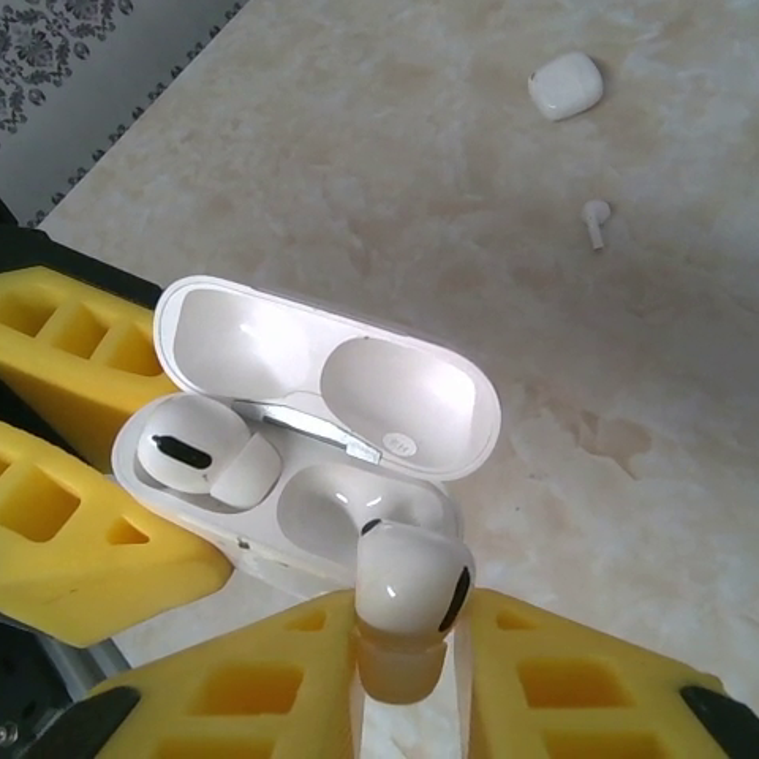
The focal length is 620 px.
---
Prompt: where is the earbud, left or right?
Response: left

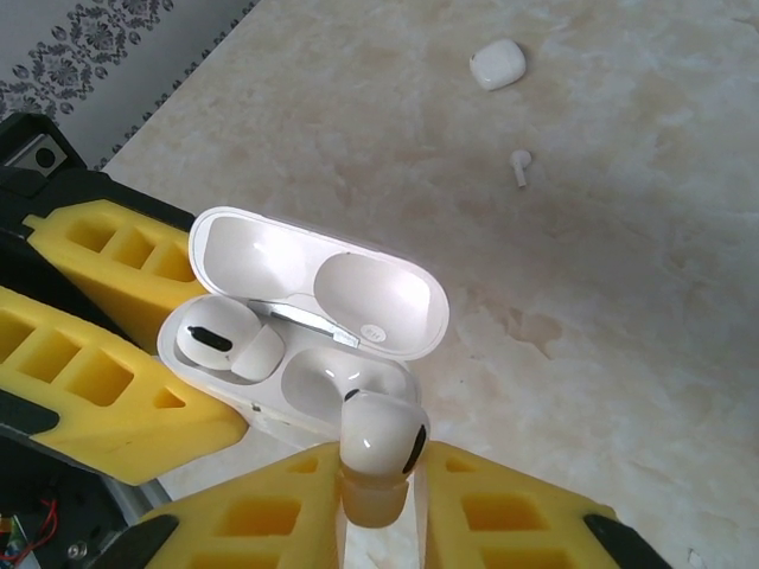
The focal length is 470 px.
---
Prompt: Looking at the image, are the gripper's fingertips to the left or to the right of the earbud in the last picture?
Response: right

